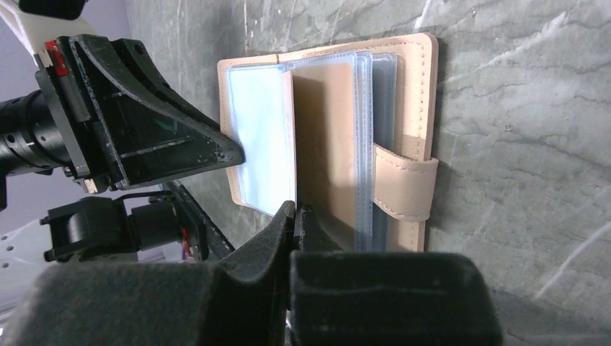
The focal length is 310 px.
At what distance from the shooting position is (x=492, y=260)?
3.92 inches

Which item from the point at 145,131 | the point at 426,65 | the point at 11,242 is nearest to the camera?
the point at 426,65

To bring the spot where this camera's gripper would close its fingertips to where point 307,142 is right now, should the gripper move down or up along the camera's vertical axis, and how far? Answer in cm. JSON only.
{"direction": "up", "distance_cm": 3.2}

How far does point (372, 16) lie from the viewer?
0.395ft

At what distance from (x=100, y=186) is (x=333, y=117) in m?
0.173

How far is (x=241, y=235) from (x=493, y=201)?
233 millimetres

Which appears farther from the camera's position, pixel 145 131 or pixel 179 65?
pixel 179 65

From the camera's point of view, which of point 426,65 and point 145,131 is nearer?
point 426,65

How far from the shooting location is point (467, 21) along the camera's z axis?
0.092 m

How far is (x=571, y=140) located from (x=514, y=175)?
0.016m

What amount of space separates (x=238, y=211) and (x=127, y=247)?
0.203 m

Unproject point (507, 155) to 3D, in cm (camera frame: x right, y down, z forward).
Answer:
(5.7, -0.5, 9.0)

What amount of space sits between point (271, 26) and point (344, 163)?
0.103m

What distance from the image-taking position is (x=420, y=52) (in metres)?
0.101

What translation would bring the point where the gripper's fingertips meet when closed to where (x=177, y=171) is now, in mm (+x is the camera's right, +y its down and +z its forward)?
(-89, -19, 71)

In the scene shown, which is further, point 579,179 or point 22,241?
point 22,241

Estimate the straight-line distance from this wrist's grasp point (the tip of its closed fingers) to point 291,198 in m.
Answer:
0.013

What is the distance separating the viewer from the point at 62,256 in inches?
13.62

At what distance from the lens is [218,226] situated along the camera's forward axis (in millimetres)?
344

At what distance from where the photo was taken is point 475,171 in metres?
0.099

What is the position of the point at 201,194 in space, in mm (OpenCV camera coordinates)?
(-134, 29, 381)

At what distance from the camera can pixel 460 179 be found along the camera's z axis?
0.103m

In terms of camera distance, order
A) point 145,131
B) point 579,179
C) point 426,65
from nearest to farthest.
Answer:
point 579,179 → point 426,65 → point 145,131

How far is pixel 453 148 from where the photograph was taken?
103mm

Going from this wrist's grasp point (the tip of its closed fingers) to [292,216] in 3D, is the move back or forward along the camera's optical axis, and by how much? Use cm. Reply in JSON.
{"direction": "back", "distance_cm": 2.5}

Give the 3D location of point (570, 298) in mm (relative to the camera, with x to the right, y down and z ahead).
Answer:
(70, 34, 84)
